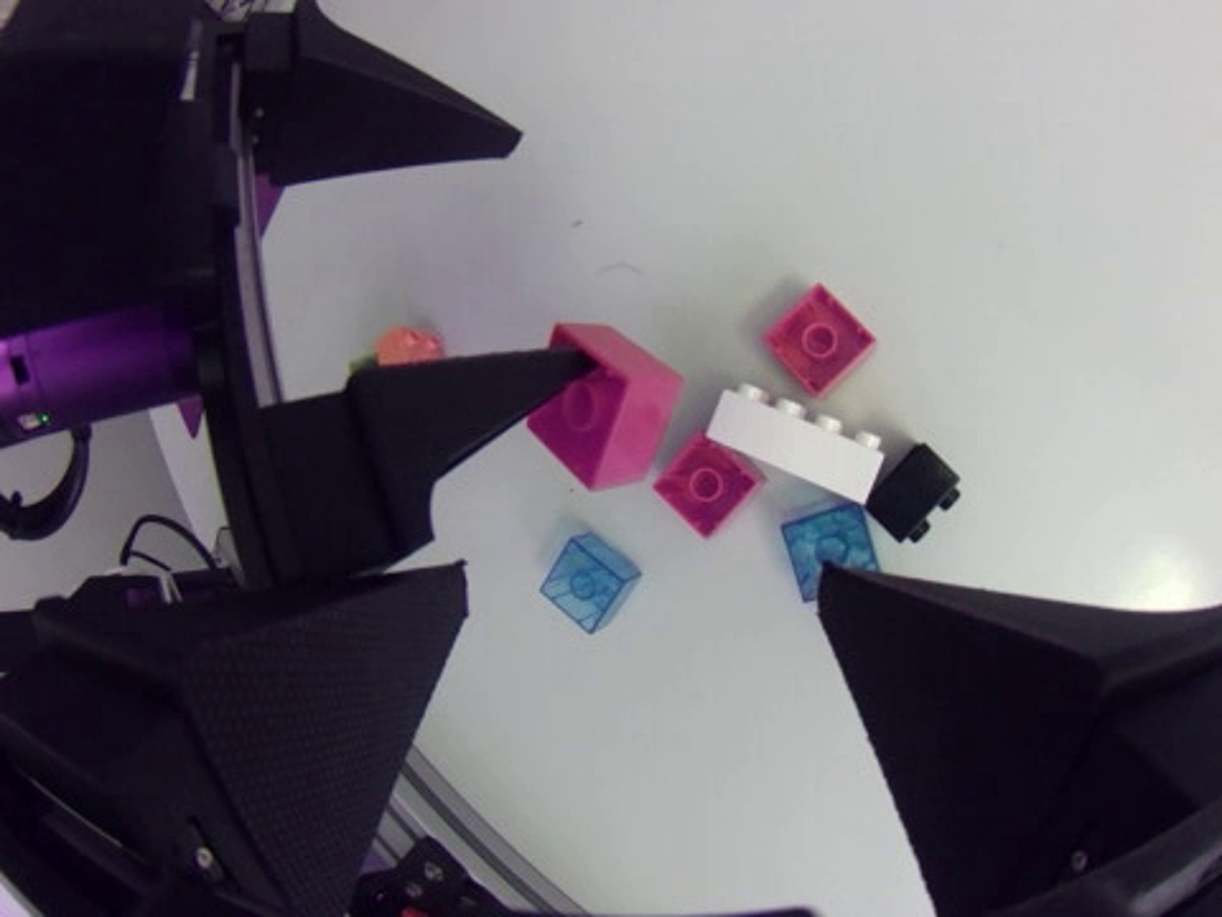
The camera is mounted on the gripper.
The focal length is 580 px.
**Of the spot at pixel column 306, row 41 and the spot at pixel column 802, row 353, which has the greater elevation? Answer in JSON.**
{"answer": "spot at pixel column 306, row 41"}

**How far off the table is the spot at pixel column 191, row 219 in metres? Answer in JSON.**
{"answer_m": 0.201}

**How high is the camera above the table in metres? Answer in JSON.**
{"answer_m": 0.234}

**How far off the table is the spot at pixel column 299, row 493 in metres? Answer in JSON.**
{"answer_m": 0.181}

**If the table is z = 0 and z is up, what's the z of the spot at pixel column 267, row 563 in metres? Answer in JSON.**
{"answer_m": 0.185}

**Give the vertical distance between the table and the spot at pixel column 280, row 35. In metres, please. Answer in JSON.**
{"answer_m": 0.182}

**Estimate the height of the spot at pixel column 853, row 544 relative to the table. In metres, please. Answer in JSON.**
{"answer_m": 0.018}

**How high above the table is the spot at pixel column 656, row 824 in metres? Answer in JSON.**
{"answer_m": 0.000}

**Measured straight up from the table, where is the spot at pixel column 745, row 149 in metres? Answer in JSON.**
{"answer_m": 0.000}

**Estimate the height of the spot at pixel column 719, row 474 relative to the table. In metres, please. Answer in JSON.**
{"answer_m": 0.017}

